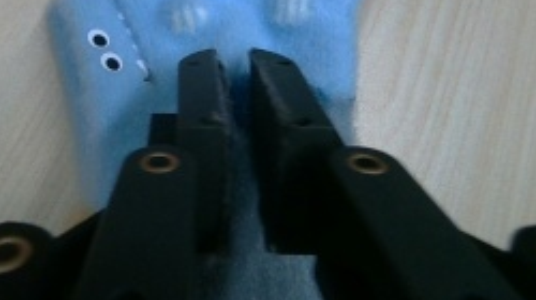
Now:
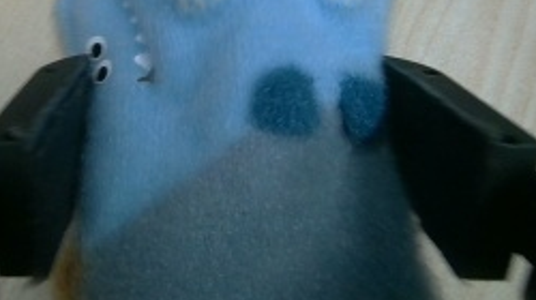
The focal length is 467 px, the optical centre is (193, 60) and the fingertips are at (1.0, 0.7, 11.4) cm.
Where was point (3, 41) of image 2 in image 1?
[2, 46]
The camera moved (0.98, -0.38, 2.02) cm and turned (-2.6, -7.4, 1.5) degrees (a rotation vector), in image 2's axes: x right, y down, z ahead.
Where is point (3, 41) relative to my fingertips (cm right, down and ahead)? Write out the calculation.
Same point in image 1: (2, 46)
Lens distortion: small
Without the rotation = (2, 46) rotated by (2.6, 7.4, -1.5) degrees = (68, 30)
Parallax in x = 68 - 3 = 65 px
Pixels from centre = 68 - 193 = -125 px
Depth = (focal length * move right - pixels from centre * move ahead) / parallax = (467 * 0.98 - (-125) * 2.02) / 65 = (457.66 - (-252.5)) / 65 = 710.16 / 65 = 10.9 cm
Right of the camera = (x - centre x) * depth / focal length = (3 - 193) * 10.9 / 467 = -4.4 cm
Down from the camera = (y - centre y) * depth / focal length = (41 - 60) * 10.9 / 467 = -0.4 cm
Offset = (right, down, depth) - fingertips = (-4.4, -0.4, 10.9) - (1.0, 0.7, 11.4) = (-5.4, -1.1, -0.5) cm
Between the fingers? no
